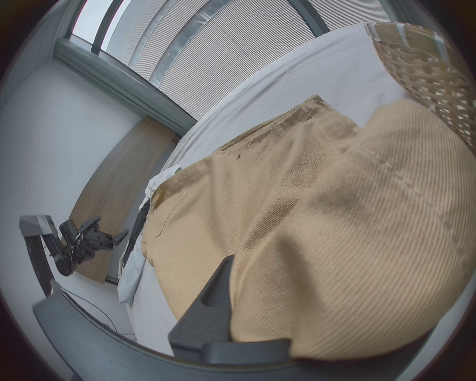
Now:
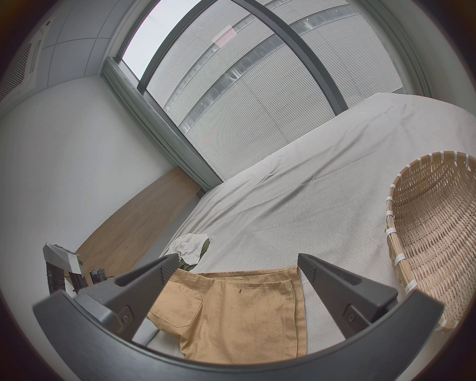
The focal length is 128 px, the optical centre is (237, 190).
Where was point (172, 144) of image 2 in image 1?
[136, 92]
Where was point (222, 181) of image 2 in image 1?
[197, 120]
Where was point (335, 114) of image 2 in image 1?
[315, 36]
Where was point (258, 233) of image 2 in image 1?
[226, 134]
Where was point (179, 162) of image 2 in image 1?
[147, 110]
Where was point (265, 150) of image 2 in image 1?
[240, 79]
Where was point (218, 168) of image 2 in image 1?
[190, 107]
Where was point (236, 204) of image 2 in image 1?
[208, 126]
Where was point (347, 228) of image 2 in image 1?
[330, 87]
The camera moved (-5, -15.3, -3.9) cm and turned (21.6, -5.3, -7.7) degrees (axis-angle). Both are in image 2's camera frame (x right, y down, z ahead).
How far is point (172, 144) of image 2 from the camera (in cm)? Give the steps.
Same point in image 1: (136, 92)
Lens distortion: too large to triangulate
Estimated depth ≈ 123.2 cm
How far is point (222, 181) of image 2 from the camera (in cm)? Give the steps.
Same point in image 1: (197, 120)
Lens distortion: too large to triangulate
Estimated depth ≈ 150.2 cm
